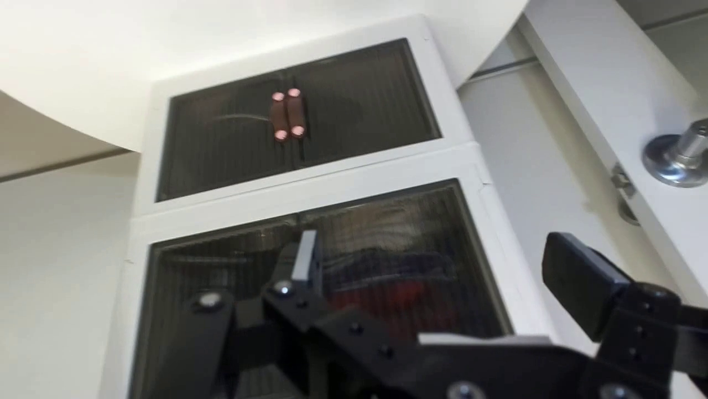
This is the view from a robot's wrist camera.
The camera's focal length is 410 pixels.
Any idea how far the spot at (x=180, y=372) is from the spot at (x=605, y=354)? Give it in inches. approx. 3.5 inches
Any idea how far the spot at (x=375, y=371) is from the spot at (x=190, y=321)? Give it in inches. approx. 2.0 inches
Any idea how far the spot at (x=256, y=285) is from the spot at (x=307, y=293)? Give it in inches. approx. 14.5 inches
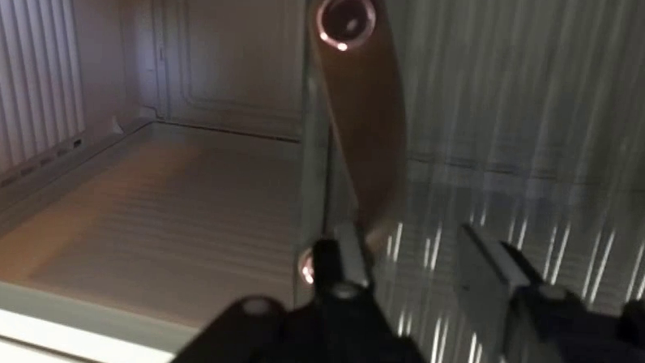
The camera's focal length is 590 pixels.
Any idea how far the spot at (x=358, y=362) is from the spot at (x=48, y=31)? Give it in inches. approx. 15.0 inches
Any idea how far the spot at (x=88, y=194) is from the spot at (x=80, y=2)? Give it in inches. approx. 5.5 inches
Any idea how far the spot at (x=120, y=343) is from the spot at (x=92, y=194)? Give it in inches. approx. 8.3 inches
